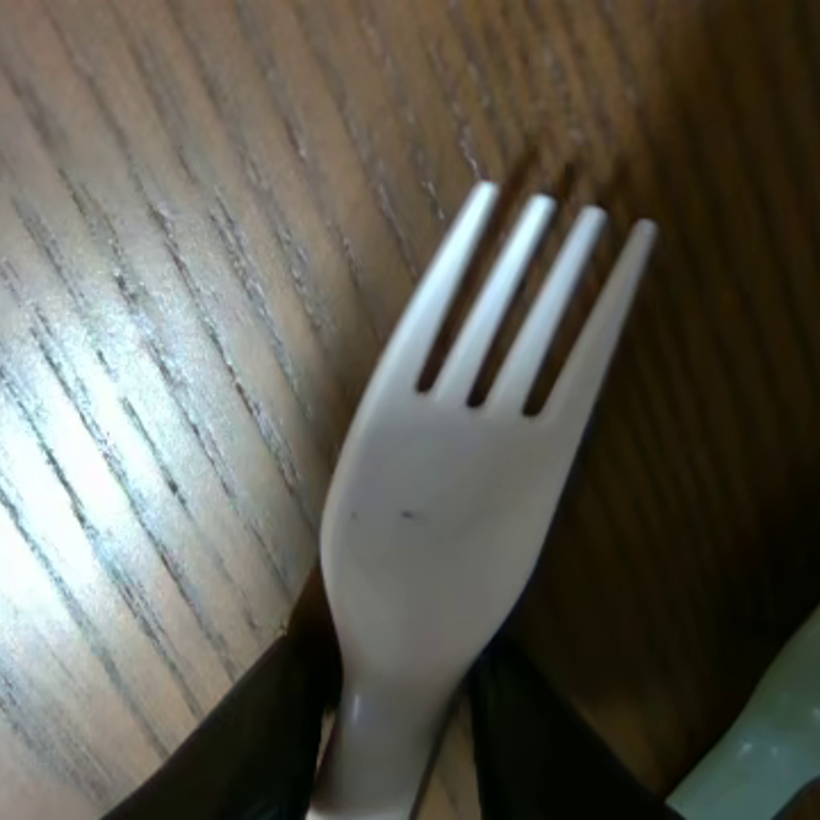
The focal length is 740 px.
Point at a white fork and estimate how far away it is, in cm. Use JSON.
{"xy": [452, 468], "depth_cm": 8.1}
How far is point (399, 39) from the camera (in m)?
0.071
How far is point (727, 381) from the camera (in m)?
0.081
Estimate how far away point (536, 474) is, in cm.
8.2
